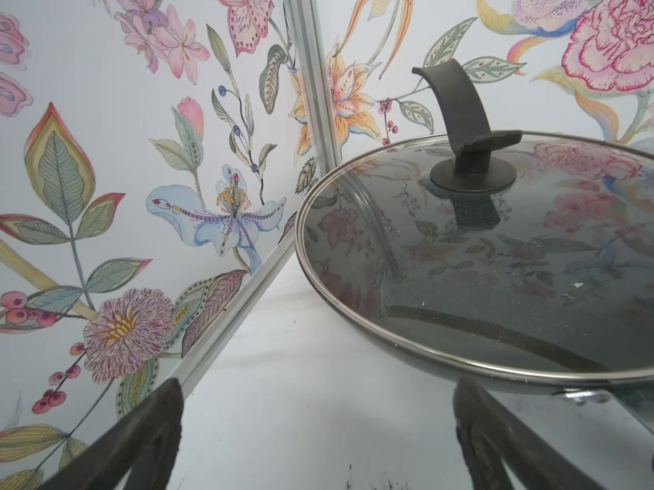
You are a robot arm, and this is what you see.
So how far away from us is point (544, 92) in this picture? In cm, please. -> 40.3 centimetres
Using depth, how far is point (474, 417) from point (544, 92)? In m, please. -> 0.490 metres
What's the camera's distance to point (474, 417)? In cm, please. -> 8.6 centimetres
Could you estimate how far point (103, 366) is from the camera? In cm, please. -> 25.8 centimetres
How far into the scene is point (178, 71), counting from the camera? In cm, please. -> 29.2 centimetres
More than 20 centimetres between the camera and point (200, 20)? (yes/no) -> yes
